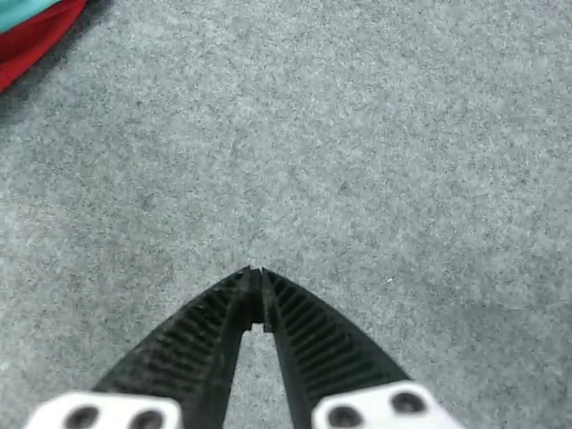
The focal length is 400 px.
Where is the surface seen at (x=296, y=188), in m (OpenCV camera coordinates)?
(0.009, -0.013, 0.245)

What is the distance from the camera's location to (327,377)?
0.279 feet

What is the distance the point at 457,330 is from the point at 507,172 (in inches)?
3.95

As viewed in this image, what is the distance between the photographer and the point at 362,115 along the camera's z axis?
25.8 centimetres

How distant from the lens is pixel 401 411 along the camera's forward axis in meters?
0.076

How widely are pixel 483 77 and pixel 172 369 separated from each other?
0.256 m

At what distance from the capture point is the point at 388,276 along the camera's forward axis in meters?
0.245

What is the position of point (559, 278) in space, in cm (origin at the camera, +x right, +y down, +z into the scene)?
(16.3, 4.0, 23.9)

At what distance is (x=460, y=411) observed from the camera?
0.233 metres

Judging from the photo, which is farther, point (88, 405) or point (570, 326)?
point (570, 326)

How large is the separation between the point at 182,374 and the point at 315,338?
3.1 centimetres

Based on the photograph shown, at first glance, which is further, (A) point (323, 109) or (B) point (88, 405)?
(A) point (323, 109)

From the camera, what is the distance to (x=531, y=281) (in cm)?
24.0

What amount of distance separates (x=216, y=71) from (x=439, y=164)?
149mm

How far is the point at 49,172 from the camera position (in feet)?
0.785

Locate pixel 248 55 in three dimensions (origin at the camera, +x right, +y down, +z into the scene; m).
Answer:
(-0.020, -0.097, 0.255)

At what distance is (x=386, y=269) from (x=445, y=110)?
107 mm

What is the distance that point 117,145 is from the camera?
9.51 inches

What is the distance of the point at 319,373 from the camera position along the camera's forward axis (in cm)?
8.7

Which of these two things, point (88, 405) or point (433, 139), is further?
point (433, 139)

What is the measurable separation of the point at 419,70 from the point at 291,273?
15.3 centimetres
